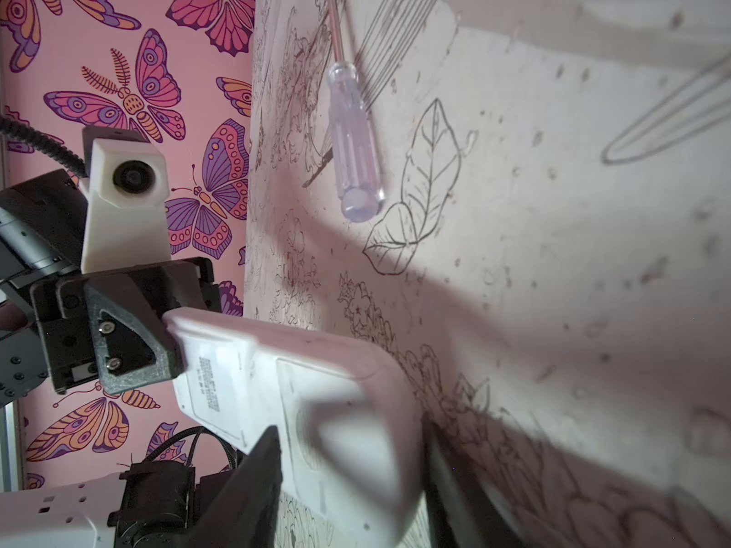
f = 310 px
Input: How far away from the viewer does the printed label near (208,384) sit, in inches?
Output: About 5.4 in.
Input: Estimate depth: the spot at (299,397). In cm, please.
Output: About 9.6 cm.
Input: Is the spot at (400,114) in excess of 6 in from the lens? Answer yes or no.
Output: No.
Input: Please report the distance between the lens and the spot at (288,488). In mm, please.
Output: About 110 mm.
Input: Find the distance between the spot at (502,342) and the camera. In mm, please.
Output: About 77 mm.
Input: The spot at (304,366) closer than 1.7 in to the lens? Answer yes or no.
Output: No.
